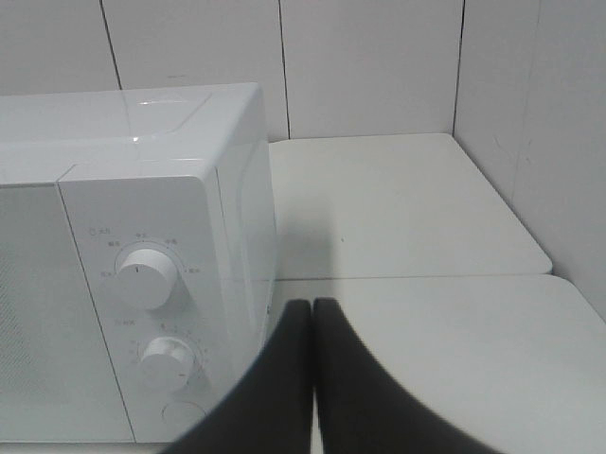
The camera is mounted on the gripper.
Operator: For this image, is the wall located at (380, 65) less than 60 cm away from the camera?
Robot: no
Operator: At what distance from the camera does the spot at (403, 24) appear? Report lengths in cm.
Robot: 93.4 cm
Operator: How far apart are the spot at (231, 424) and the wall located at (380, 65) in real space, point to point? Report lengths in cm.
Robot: 97.9 cm
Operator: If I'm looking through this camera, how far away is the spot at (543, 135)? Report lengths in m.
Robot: 0.641 m
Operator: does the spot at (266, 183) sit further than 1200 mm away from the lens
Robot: no
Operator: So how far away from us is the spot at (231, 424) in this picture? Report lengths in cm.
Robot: 6.8 cm
